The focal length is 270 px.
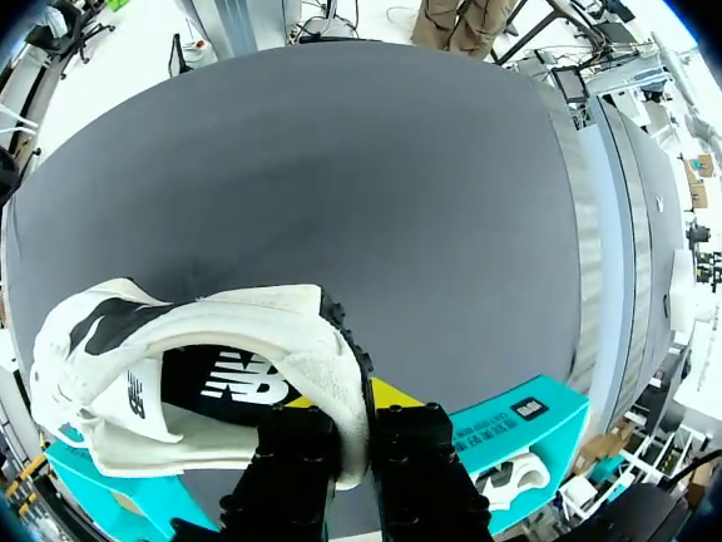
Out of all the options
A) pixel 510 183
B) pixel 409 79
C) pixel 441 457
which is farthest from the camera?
pixel 510 183

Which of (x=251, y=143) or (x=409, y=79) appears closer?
(x=251, y=143)

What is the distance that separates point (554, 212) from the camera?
16.05 inches

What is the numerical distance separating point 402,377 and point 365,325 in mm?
100

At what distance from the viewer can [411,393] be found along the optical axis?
14.44 inches

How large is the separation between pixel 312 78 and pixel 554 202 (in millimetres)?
488

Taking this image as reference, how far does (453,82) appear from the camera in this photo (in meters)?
0.363

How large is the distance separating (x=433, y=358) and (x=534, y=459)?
35.6cm

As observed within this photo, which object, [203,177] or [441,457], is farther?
[203,177]

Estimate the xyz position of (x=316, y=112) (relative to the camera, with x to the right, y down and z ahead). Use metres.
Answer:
(-0.063, -0.228, 0.328)

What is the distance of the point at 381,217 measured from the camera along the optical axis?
349 millimetres

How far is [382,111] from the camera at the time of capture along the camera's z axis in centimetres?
34.4

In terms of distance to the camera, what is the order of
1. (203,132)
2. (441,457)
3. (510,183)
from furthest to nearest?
(510,183), (203,132), (441,457)

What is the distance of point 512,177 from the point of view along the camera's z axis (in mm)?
385

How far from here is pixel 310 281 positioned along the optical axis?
1.102ft

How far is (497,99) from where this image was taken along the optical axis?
0.379m

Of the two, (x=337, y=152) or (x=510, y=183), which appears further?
(x=510, y=183)

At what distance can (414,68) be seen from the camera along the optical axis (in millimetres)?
350

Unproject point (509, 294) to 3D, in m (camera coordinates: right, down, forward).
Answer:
(0.247, 0.037, 0.391)

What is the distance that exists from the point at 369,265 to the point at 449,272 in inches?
4.69

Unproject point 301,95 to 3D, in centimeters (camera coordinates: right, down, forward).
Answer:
(-8.6, -26.0, 32.4)

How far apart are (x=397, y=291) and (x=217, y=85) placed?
0.430m

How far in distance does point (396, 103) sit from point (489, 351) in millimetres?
423
